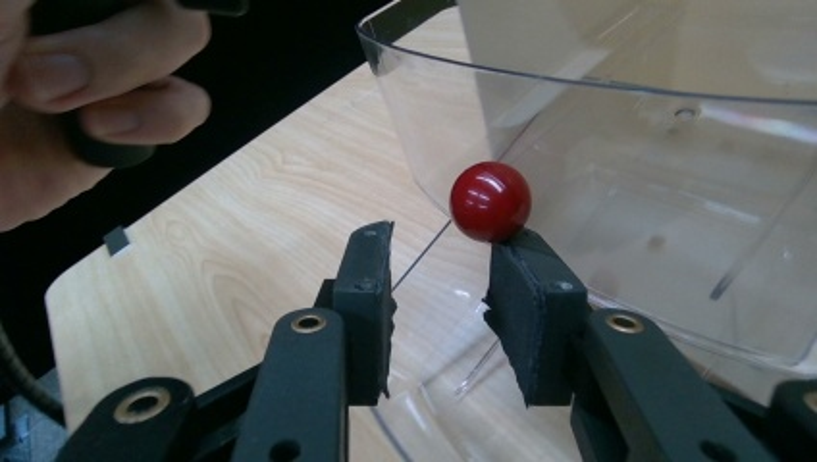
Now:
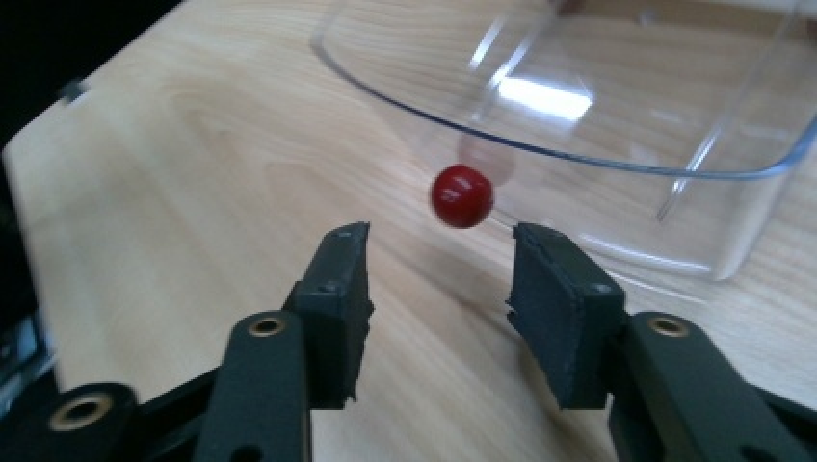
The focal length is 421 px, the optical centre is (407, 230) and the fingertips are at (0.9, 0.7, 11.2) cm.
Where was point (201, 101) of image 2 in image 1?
[243, 289]
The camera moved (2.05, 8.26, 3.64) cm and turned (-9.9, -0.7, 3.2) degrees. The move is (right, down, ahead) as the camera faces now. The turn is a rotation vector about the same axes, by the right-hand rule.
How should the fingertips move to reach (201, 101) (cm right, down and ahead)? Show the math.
In image 1: (243, 289)
Lens distortion: small
With the camera's turn undone = (243, 289) rotated by (9.9, 0.7, -3.2) degrees = (252, 225)
Disparity in y = 225 - 101 = 124 px
Pixels from centre = 225 - 230 = -5 px
Depth = (focal length * move down - pixels from centre * move ahead) / disparity = (421 * 8.26 - (-5) * 3.64) / 124 = (3477.46 - (-18.2)) / 124 = 3495.66 / 124 = 28.2 cm
Right of the camera: about -14.0 cm
Down from the camera: about -8.8 cm
From the fingertips = (right, down, depth) - fingertips = (-14.0, -8.8, 28.2) - (0.9, 0.7, 11.2) = (-14.9, -9.5, 17.0) cm
Would the fingertips close on that exact spot? no
